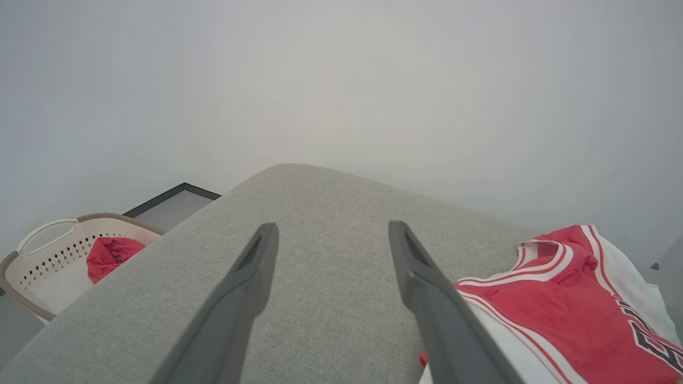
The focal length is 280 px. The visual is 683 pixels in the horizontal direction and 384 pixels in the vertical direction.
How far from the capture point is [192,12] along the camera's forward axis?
65.2 cm

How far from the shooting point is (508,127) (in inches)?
23.40

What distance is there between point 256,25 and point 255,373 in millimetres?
686

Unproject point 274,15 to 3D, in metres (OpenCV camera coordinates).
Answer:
(-0.151, -0.397, 0.607)

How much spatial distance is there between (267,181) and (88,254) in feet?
1.521

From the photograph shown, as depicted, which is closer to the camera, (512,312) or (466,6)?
(512,312)

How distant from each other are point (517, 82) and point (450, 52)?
14.5 centimetres

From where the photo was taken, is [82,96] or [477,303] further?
[82,96]

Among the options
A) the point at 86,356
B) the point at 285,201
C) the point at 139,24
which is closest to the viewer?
the point at 86,356

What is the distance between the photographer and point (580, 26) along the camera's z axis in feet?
1.504

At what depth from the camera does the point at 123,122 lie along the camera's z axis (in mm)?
758

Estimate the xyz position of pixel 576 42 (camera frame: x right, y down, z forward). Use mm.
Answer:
(417, -265, 473)

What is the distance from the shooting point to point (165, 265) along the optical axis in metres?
0.282

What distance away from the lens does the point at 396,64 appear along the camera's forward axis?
0.593 m

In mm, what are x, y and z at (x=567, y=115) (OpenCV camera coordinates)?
(452, -153, 547)

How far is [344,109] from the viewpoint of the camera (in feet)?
2.235

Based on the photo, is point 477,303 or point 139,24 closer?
point 477,303

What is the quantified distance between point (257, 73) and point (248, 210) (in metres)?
0.468

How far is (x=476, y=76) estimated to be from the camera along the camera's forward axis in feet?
1.829

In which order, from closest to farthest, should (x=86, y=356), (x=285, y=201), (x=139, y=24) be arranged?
1. (x=86, y=356)
2. (x=285, y=201)
3. (x=139, y=24)

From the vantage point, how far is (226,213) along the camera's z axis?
36.4 centimetres

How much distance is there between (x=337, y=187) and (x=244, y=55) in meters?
0.478

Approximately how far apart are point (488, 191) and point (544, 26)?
14.05 inches
